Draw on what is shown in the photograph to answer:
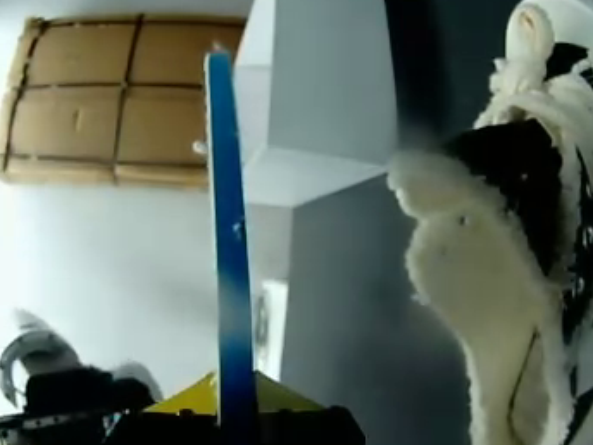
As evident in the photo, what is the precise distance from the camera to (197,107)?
4.547 feet

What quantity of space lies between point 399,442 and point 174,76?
1.482 metres

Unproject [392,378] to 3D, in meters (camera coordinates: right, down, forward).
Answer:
(0.100, 0.152, 0.332)

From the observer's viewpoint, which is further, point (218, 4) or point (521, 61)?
point (218, 4)

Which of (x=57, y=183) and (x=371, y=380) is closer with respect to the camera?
(x=371, y=380)

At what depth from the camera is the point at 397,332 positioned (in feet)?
1.113

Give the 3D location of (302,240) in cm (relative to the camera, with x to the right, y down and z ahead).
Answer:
(1.1, 3.3, 66.3)

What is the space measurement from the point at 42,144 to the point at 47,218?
329mm

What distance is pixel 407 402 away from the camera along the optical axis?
0.975ft

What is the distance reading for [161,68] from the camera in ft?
4.480

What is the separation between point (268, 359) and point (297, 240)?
2.604 feet

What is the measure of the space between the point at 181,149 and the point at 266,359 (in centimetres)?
89.3

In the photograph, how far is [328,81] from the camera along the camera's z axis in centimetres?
35.5

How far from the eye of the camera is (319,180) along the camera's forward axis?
46.5cm

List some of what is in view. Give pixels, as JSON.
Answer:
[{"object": "fleece-lined shoe", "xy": [549, 269]}, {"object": "insole", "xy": [233, 321]}]

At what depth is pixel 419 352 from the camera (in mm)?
298

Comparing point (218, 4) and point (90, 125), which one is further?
point (218, 4)

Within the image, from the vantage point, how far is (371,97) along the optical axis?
370 mm
